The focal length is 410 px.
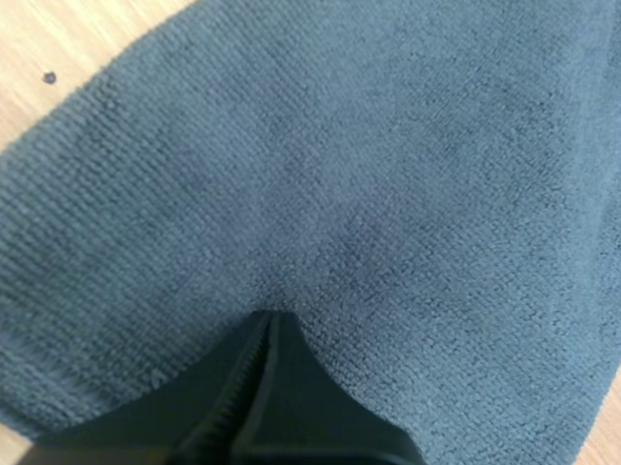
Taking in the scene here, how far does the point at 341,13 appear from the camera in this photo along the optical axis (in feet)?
0.409

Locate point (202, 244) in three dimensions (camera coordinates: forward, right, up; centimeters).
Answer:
(11.4, -3.0, -0.3)

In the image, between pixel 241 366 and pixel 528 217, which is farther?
pixel 528 217

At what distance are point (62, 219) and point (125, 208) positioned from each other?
1.5 cm

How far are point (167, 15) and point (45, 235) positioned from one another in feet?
0.219

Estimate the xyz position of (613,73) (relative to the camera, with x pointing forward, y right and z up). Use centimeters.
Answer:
(16.3, 12.4, 6.5)

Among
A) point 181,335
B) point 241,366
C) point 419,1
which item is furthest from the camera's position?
point 419,1

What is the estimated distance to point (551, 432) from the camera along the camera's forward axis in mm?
149

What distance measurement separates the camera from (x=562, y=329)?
15.3 cm

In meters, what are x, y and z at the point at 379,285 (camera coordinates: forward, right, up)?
(0.132, 0.022, -0.017)

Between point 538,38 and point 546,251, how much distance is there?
8.0 cm

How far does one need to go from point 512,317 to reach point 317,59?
0.365 ft

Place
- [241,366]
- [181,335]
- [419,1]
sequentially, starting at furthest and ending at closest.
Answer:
[419,1]
[181,335]
[241,366]

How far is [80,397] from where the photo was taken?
102mm

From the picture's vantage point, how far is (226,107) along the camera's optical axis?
4.53 inches

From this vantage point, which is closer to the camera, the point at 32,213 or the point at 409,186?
the point at 32,213

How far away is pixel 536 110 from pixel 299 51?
0.092m

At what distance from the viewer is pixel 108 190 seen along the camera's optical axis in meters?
0.105

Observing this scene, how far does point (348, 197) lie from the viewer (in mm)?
129

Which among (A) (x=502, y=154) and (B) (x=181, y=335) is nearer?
(B) (x=181, y=335)

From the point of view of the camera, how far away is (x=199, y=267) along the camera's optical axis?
0.372ft

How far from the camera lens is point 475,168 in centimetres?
14.3

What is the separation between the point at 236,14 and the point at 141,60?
1.17 inches
